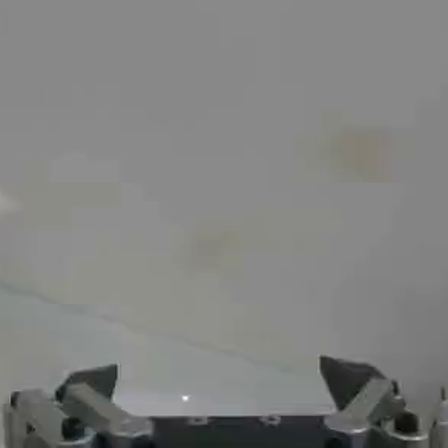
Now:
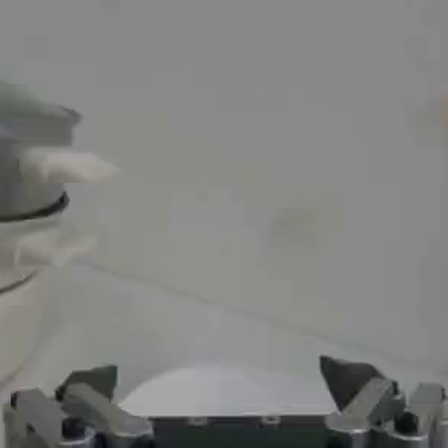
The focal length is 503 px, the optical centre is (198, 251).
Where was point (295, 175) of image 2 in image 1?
[210, 208]
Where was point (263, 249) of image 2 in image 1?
[180, 278]
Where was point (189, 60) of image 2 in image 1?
[108, 96]
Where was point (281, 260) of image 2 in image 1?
[198, 288]
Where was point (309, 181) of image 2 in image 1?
[223, 214]
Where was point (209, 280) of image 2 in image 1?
[129, 307]
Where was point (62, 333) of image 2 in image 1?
out of view
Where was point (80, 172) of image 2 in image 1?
out of view
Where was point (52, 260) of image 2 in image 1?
out of view
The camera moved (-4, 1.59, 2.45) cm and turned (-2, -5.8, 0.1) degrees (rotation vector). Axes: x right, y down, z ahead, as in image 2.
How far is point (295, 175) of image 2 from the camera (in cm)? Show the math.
Same point in image 1: (210, 208)
Lens distortion: small
Corrected for the turn = (210, 208) rotated by (2, 5.8, -0.1) degrees = (261, 190)
Shift in x = 261 - 295 = -34 px
Pixels from centre = 261 - 198 = 63 px
Depth = (focal length · move right - pixels from centre · move ahead) / shift = (503 · (-4) - 63 · 2.45) / (-34) = (-2012 - 154.35) / (-34) = -2166.35 / (-34) = 63.7 cm
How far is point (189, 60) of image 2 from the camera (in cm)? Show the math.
Same point in image 1: (108, 96)
Lens distortion: small
Corrected for the turn = (108, 96) rotated by (2, 5.8, -0.1) degrees = (159, 79)
Shift in x = 159 - 189 = -30 px
Pixels from centre = 159 - 198 = -39 px
Depth = (focal length · move right - pixels from centre · move ahead) / shift = (503 · (-4) - (-39) · 2.45) / (-30) = (-2012 - (-95.55)) / (-30) = -1916.45 / (-30) = 63.9 cm
